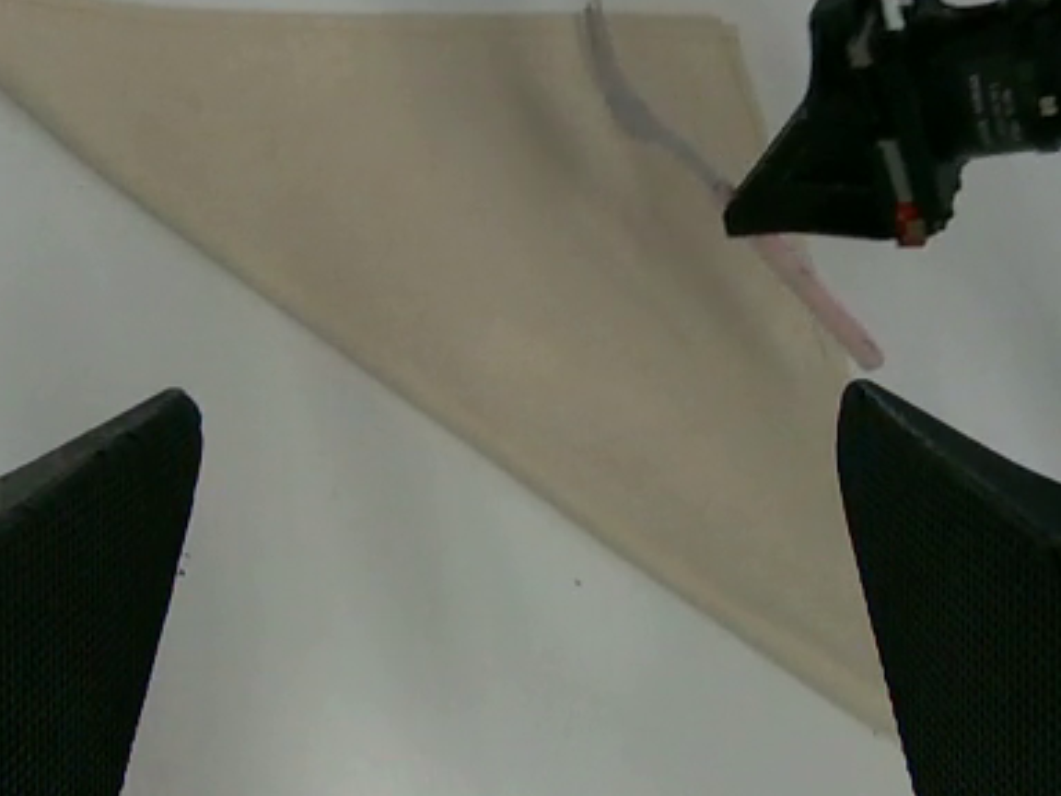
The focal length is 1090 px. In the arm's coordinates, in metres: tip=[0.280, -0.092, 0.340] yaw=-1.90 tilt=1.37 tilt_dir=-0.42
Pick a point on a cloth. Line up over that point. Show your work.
Cloth: at (426, 183)
Going straight down, the gripper lands at: (164, 664)
Offset right in the picture ~ 0.098 m
Offset up in the picture ~ 0.236 m
Picture right, in the arm's axes = (cos(yaw), sin(yaw)) = (cos(-1.90), sin(-1.90)) = (-0.323, -0.946)
Picture up, in the arm's axes = (-sin(yaw), cos(yaw)) = (0.946, -0.323)
Move = offset right * picture right + offset up * picture up = 0.098 * (-0.323, -0.946) + 0.236 * (0.946, -0.323) = (0.192, -0.169) m
New position = tip + move = (0.280, -0.092) + (0.192, -0.169) = (0.472, -0.261) m
Length of the move = sqrt(0.192**2 + (-0.169)**2) = 0.256 m
Already lined up (within 0.02 m)? 0.256 >= 0.02, so no
